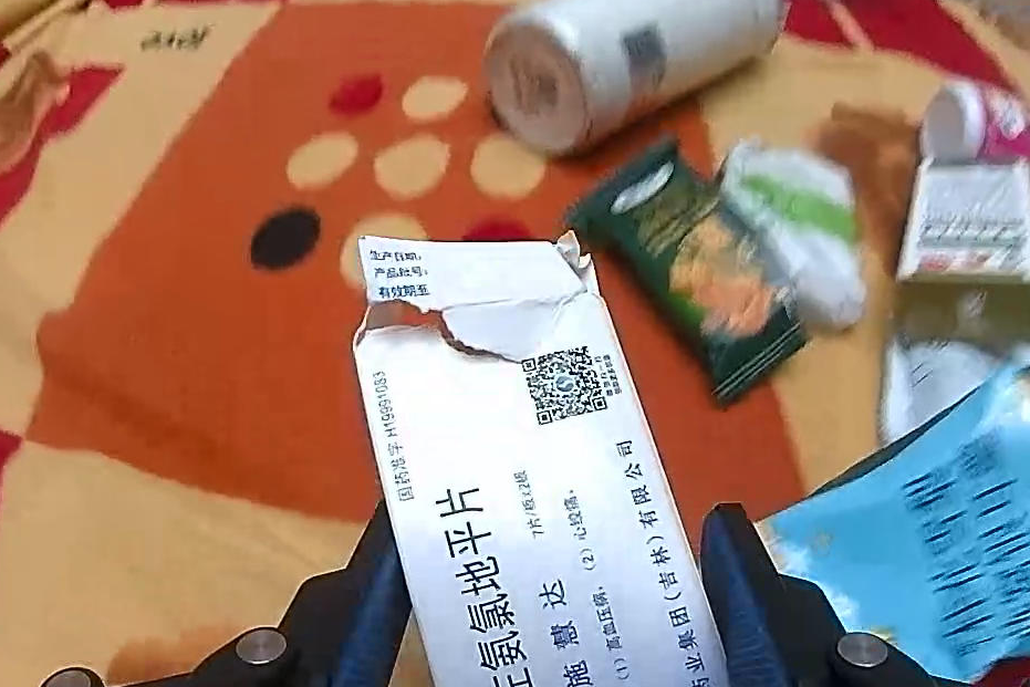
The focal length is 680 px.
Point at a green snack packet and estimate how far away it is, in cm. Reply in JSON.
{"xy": [697, 270], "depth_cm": 21.1}
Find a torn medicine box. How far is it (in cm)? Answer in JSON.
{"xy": [548, 574], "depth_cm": 9.6}
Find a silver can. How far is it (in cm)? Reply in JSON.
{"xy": [631, 49], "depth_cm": 24.6}
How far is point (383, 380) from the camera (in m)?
0.105
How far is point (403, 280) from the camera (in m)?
0.111
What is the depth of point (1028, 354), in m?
0.195
